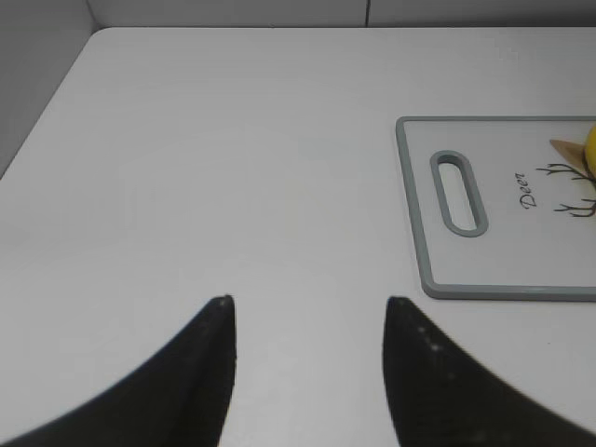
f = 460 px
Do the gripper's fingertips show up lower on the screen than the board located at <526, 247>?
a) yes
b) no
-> a)
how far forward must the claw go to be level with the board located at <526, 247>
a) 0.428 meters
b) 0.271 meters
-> b)
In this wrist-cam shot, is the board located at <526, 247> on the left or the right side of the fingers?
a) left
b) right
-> b)
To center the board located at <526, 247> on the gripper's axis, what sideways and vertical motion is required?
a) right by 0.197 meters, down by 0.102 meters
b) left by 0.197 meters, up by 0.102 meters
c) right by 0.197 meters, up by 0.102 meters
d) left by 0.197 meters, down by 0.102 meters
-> a)
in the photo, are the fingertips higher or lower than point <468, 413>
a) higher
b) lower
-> a)
